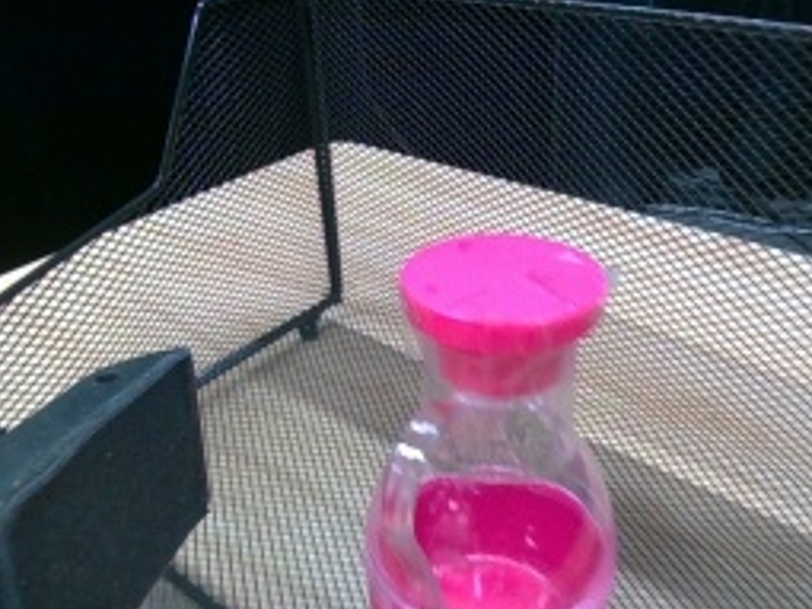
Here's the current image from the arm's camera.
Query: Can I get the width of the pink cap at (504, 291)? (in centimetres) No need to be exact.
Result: ~4 cm.
